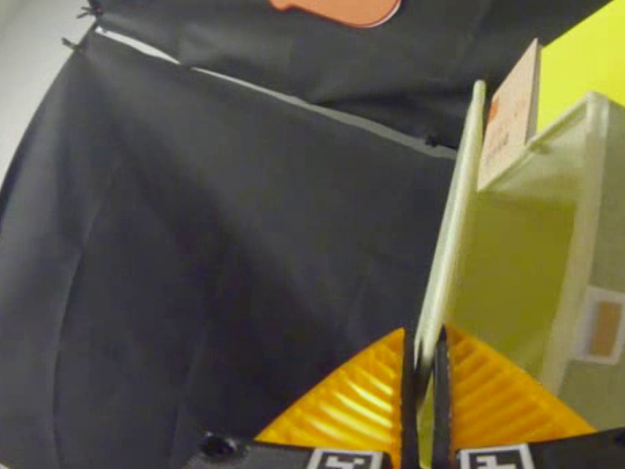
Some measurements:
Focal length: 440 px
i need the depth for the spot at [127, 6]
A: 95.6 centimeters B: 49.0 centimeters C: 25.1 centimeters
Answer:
A: 95.6 centimeters
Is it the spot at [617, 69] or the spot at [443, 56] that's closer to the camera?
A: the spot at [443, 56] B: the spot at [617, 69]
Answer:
B: the spot at [617, 69]
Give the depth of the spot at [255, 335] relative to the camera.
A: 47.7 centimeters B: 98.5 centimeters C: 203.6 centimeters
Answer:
B: 98.5 centimeters
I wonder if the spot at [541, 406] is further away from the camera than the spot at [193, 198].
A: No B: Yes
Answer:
A: No
